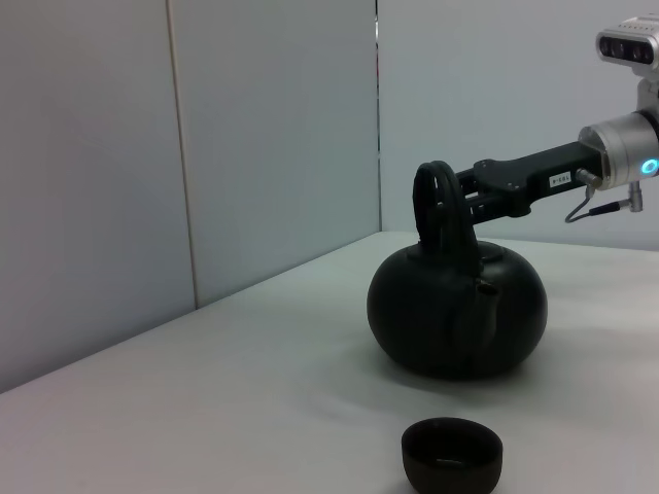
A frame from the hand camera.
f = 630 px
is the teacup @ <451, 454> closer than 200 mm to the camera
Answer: No.
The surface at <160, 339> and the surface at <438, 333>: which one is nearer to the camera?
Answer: The surface at <438, 333>.
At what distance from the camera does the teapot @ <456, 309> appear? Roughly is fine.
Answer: Approx. 426 mm.
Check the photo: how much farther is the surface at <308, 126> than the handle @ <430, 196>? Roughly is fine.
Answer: Approx. 304 mm.
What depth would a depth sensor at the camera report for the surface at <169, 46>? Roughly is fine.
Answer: Approx. 575 mm.
